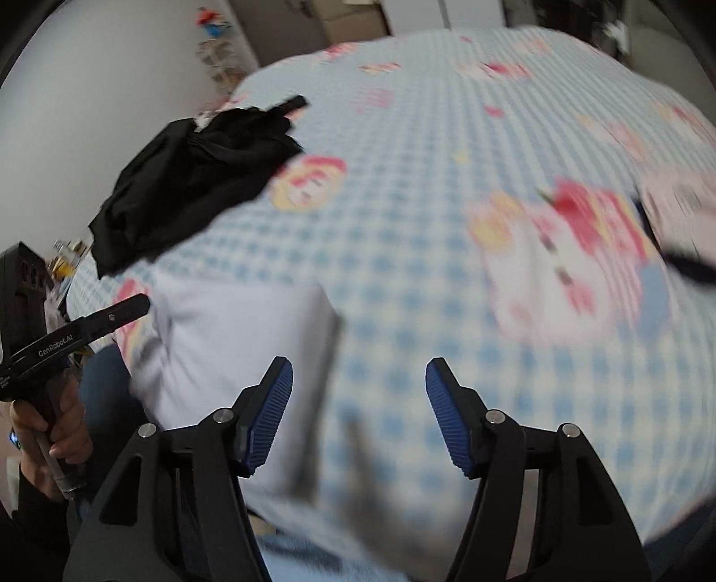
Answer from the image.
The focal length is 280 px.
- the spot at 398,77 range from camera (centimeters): 51.9
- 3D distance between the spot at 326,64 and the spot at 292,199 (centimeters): 81.5
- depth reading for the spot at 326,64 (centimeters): 73.0
